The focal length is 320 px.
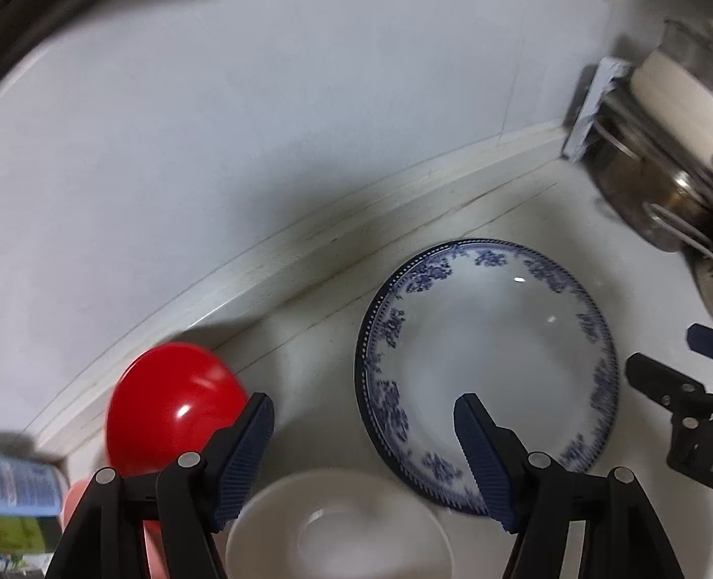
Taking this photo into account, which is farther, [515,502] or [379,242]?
[379,242]

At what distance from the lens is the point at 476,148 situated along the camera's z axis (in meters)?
0.286

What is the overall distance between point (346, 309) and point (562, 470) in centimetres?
21.2

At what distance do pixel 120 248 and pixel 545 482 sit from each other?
24.3 centimetres

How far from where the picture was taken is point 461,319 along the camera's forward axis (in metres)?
0.246

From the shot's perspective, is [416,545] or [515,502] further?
[416,545]

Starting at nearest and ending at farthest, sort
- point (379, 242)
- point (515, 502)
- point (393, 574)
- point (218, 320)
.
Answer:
1. point (515, 502)
2. point (393, 574)
3. point (218, 320)
4. point (379, 242)

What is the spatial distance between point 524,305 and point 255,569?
31.2cm

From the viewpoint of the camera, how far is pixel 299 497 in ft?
0.620

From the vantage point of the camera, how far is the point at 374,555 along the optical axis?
163mm

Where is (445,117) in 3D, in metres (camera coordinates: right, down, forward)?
(0.076, -0.153, 0.240)

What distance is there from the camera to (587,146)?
29.7 cm

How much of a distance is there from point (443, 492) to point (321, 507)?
8.7 centimetres

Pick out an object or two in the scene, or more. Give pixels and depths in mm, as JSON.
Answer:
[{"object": "red bowl", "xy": [173, 404], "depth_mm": 212}, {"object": "white bowl", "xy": [340, 548], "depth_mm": 168}, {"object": "tiled back wall", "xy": [214, 148], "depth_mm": 162}]

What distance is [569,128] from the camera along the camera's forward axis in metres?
0.308

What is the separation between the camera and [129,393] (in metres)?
0.188

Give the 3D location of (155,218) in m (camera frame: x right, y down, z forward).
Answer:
(-0.129, -0.048, 0.170)

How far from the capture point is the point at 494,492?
66 millimetres
